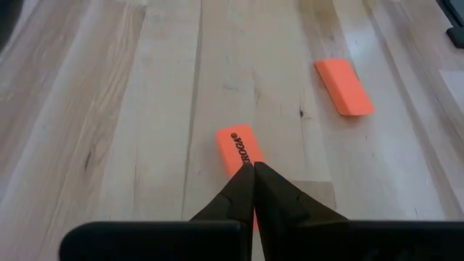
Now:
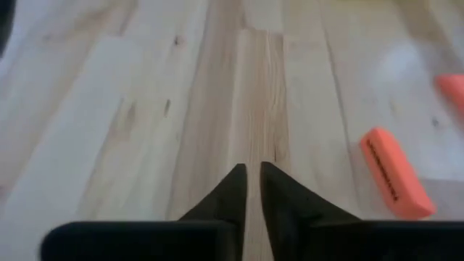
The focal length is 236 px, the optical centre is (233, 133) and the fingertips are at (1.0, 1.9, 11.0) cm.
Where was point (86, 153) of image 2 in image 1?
out of view
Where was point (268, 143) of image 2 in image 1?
[83, 143]
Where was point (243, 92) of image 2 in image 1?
[71, 77]
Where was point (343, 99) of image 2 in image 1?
[200, 88]
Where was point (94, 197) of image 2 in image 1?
out of view
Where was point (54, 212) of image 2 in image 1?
out of view
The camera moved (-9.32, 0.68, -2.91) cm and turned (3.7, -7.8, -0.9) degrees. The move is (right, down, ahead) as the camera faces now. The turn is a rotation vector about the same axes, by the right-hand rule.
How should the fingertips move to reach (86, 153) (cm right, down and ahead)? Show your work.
Match in image 1: out of view, so can't triangulate
Depth by eye ≈ 16.2 cm
Right of the camera = (x - centre x) × depth / focal length = (86 - 233) × 16.2 / 236 = -10.1 cm
Down from the camera = (y - centre y) × depth / focal length = (153 - 133) × 16.2 / 236 = 1.4 cm
Offset = (right, down, depth) - fingertips = (-10.1, 1.4, 16.2) - (1.0, 1.9, 11.0) = (-11.1, -0.5, 5.2) cm
If I closed now, would that point be between the fingertips? no
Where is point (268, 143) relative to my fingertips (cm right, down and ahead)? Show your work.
Match in image 1: (83, 143)
Lens distortion: small
Without the rotation = (83, 143) rotated by (-3.7, 7.8, 0.9) degrees = (124, 155)
Disparity in x = 124 - 268 = -144 px
Pixels from centre = 124 - 233 = -109 px
Depth = (focal length × move right - pixels from centre × move ahead) / disparity = (236 × (-9.32) - (-109) × (-2.91)) / (-144) = (-2199.52 - 317.19) / (-144) = -2516.71 / (-144) = 17.5 cm
Right of the camera = (x - centre x) × depth / focal length = (268 - 233) × 17.5 / 236 = 2.6 cm
Down from the camera = (y - centre y) × depth / focal length = (143 - 133) × 17.5 / 236 = 0.7 cm
Offset = (right, down, depth) - fingertips = (2.6, 0.7, 17.5) - (1.0, 1.9, 11.0) = (1.6, -1.2, 6.5) cm
If I closed now, would that point be between the fingertips? no
